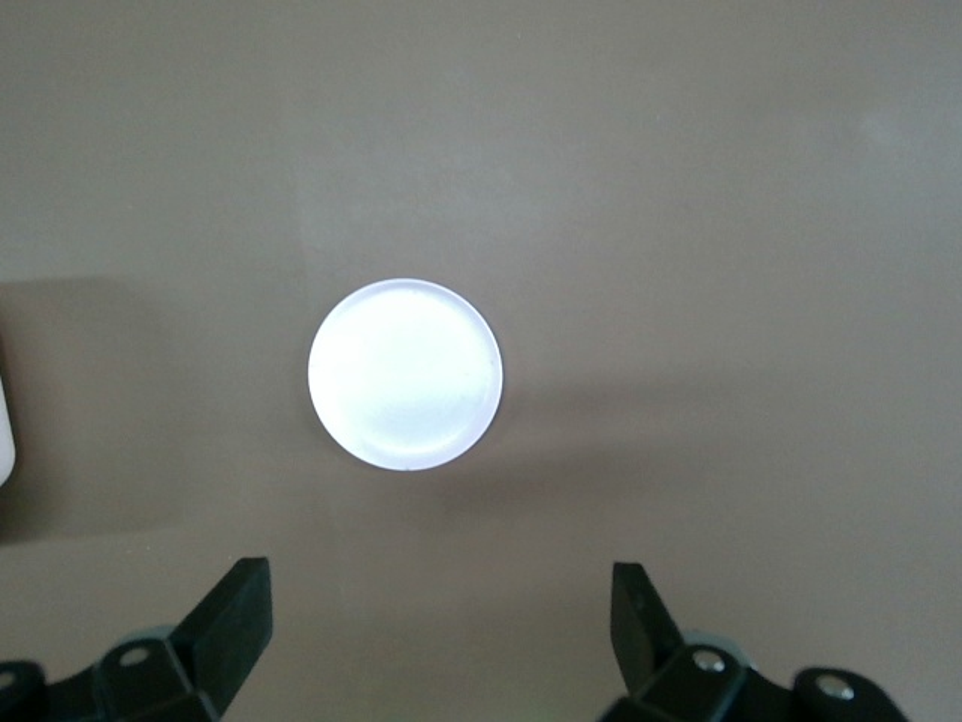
true width of the white plate at 403,375:
0.186 m
viewer distance to the white plate at 403,375:
0.572 m
